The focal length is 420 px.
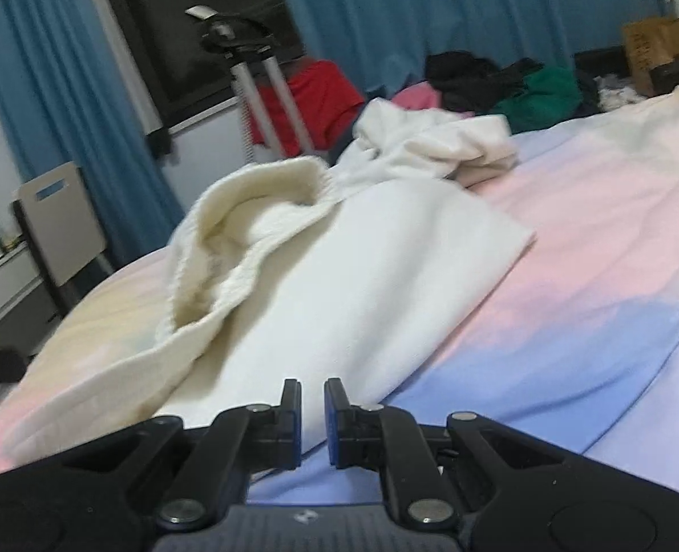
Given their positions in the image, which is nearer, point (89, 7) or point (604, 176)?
point (604, 176)

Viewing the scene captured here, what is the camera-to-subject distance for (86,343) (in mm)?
491

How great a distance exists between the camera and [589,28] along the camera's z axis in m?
1.23

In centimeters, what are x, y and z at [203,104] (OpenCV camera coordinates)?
(-57.1, -74.7, 166.1)

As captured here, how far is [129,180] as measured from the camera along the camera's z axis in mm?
1695

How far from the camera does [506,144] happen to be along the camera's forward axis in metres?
0.43

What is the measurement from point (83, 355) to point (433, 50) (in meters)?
1.49

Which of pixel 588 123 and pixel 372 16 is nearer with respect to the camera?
pixel 588 123

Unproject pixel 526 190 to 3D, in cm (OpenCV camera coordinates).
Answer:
(19.6, -9.0, 40.8)

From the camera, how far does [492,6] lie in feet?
4.20

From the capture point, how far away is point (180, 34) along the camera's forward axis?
5.217ft

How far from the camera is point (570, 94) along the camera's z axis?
0.94 meters

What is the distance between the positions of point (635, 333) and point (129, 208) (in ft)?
6.34

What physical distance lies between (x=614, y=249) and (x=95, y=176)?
6.554 ft

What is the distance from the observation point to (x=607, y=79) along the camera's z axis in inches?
46.38

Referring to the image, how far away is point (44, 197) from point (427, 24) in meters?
1.48

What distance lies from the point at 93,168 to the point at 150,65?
553mm

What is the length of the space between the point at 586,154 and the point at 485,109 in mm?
804

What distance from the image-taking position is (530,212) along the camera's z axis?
1.218 feet

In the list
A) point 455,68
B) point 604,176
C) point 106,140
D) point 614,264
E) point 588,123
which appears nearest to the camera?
point 614,264

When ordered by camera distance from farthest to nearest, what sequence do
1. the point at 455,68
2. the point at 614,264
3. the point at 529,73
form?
the point at 455,68, the point at 529,73, the point at 614,264

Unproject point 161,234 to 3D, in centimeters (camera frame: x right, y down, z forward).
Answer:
(-80.7, -19.4, 181.0)
